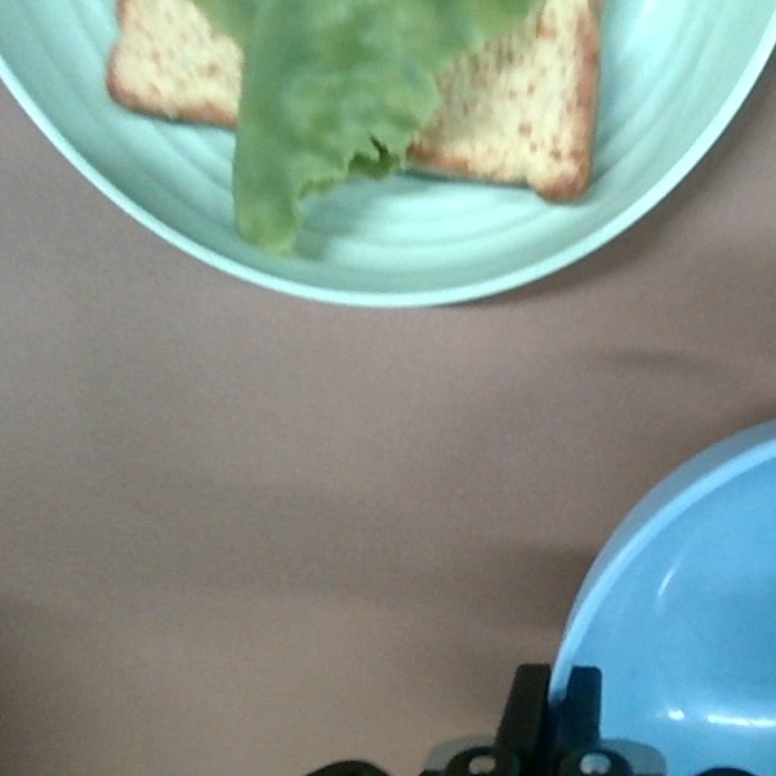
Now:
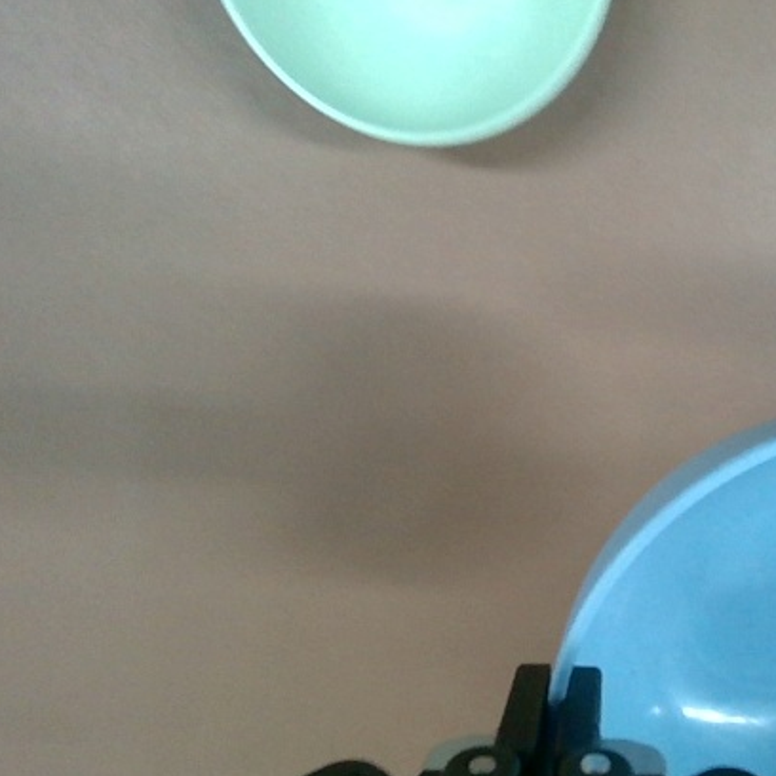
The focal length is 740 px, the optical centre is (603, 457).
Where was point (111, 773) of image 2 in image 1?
out of view
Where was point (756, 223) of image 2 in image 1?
out of view
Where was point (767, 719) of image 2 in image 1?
moved
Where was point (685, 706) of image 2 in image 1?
moved
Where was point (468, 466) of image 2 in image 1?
out of view
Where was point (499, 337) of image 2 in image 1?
out of view
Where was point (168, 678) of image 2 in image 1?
out of view
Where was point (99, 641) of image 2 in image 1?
out of view
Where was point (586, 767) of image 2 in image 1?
on the gripper
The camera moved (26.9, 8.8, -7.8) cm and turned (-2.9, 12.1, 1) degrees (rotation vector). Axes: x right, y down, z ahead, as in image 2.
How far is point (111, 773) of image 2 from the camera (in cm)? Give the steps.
In image 1: out of view, so can't triangulate
Depth by eye ≈ 39.5 cm
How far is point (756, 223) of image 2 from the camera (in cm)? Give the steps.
In image 1: out of view, so can't triangulate
Depth by eye ≈ 34.3 cm
